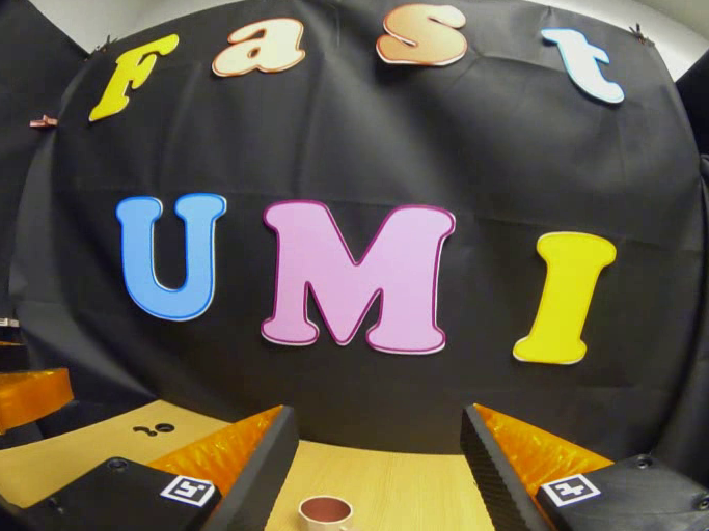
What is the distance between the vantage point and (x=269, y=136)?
0.644 meters

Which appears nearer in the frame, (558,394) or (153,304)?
(558,394)

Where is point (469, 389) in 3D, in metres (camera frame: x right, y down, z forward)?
(0.236, 0.296, 0.625)

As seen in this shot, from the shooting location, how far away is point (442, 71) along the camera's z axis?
576 mm

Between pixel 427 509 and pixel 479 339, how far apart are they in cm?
39.8

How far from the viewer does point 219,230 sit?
67.4cm

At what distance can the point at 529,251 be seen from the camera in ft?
1.896

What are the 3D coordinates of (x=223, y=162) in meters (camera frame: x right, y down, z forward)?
(-0.286, -0.250, 0.655)

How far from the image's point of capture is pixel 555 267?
0.568m

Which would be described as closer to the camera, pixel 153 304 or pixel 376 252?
pixel 376 252

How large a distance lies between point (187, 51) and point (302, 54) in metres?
0.347

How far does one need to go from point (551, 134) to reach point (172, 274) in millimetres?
894

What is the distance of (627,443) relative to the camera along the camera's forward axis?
553 millimetres

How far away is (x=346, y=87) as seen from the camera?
2.012 feet

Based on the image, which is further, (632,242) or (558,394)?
(558,394)

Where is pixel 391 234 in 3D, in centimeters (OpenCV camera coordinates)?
(6.9, -6.5, 61.8)

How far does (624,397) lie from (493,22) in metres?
1.088

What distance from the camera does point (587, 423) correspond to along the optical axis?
577mm

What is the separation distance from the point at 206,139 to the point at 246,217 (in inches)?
9.29

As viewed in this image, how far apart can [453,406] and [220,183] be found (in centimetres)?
73.7

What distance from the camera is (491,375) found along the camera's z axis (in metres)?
0.613
